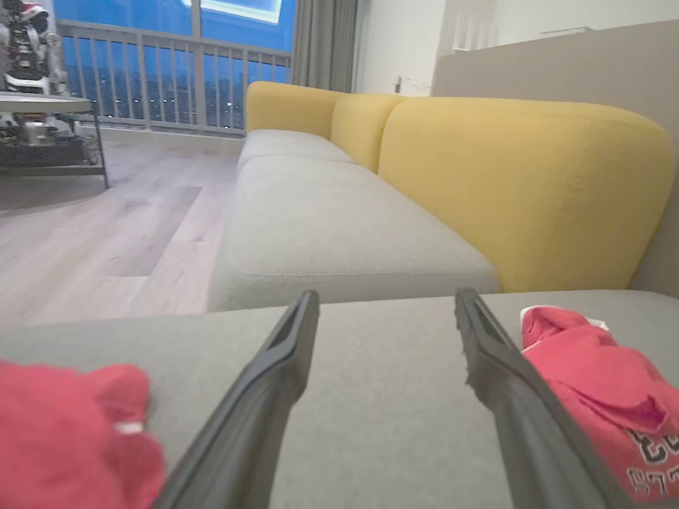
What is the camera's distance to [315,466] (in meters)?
0.23

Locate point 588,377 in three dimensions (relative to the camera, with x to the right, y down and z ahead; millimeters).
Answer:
(182, 91, 233)

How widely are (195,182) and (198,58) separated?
1.47 metres

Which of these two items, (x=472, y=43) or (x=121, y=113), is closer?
(x=472, y=43)

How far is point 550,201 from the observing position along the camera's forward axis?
586 mm

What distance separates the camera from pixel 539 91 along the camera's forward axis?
0.96m

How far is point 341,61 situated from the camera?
2884 millimetres

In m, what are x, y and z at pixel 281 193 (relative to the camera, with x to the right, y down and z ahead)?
(-0.144, -0.156, 0.896)

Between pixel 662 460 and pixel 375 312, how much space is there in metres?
0.28

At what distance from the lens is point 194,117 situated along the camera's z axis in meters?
3.08

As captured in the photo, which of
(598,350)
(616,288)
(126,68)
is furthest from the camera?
(126,68)

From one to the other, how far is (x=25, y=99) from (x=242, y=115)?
5.775ft

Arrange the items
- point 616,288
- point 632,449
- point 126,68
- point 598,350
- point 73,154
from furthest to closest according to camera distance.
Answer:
point 126,68, point 73,154, point 616,288, point 598,350, point 632,449

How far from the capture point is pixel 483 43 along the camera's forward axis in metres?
1.49

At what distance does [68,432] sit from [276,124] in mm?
2398

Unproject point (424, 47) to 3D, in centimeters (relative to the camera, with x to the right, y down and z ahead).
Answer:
(42.4, -104.3, 165.9)

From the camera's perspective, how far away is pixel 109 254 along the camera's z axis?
124.6 cm

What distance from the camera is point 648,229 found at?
0.60 m

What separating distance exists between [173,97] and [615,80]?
3.17 meters

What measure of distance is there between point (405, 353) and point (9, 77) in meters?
2.58

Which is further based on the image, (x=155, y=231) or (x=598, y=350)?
(x=155, y=231)

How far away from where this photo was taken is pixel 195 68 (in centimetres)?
292.2

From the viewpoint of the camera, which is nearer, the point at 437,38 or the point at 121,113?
the point at 437,38
